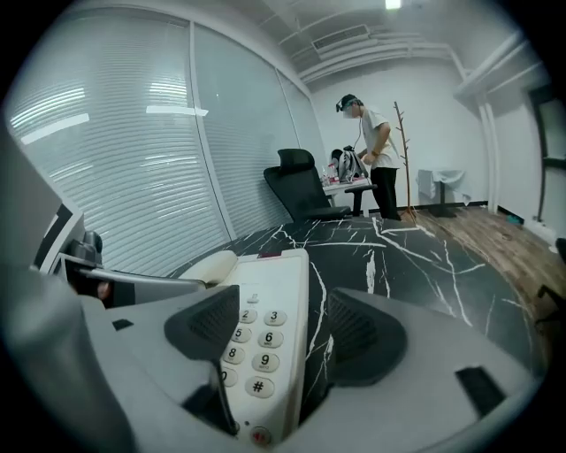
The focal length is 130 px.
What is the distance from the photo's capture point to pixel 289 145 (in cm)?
115.3

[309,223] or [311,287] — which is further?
[309,223]

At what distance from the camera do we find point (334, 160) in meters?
1.561

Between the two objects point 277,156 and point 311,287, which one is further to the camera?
point 277,156

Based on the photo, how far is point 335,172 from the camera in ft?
4.174

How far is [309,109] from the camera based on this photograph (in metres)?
1.746

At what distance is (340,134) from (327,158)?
49.9 cm

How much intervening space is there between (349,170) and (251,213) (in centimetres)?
116.7

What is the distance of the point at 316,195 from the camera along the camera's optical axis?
3.214 ft

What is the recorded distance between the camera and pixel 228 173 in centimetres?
64.7

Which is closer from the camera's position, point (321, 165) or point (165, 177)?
point (165, 177)

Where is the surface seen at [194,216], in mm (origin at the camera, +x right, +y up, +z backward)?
(-384, 29, -498)

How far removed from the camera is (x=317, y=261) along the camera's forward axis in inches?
10.05

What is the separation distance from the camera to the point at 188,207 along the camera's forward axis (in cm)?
48.0

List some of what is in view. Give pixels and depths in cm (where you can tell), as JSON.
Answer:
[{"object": "person", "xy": [372, 149], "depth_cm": 104.6}, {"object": "keypad", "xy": [251, 341]}]

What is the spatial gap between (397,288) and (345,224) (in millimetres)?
285

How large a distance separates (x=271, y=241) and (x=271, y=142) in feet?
2.789

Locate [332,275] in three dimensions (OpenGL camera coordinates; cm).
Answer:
(7.7, -8.6, -20.3)
